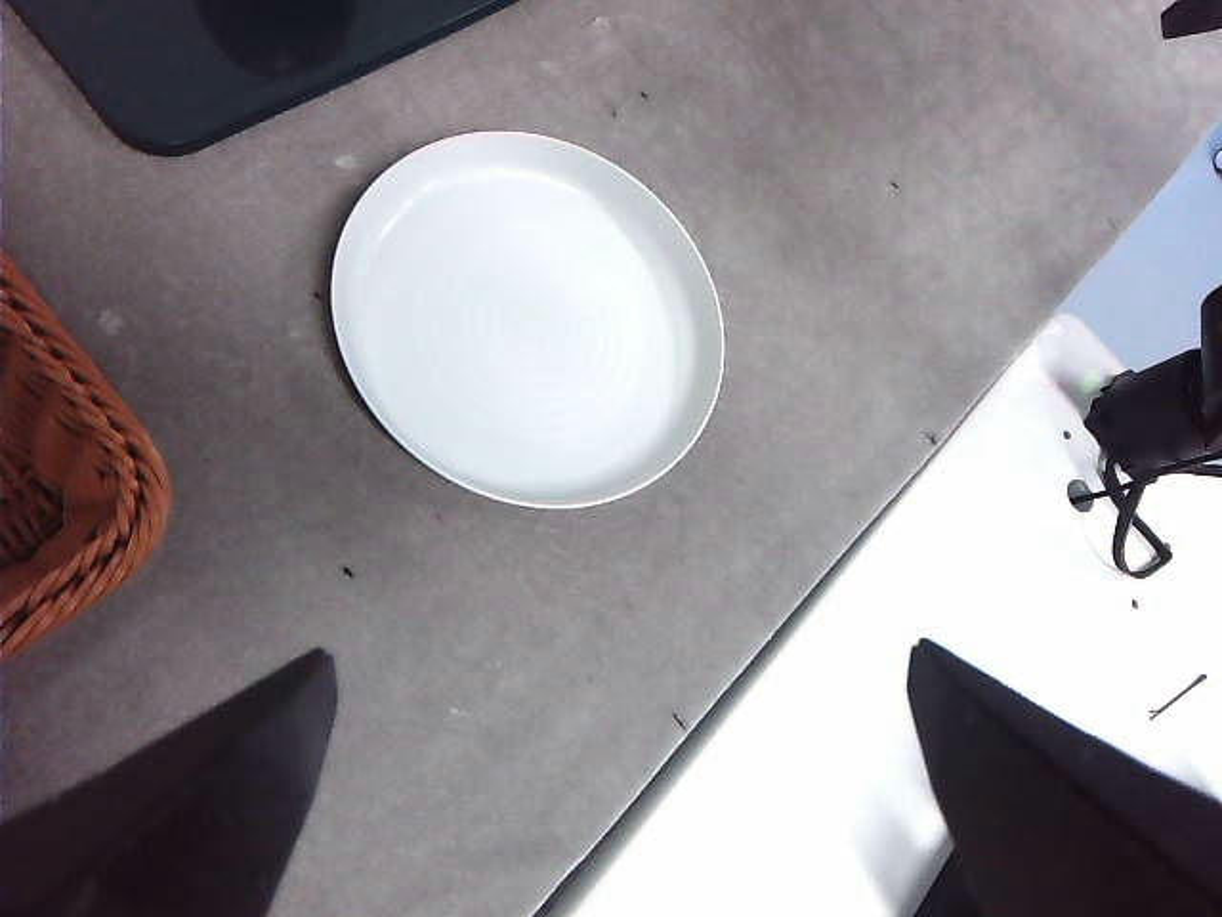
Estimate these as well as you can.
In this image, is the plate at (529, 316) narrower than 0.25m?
Yes
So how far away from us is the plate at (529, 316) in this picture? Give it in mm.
415mm
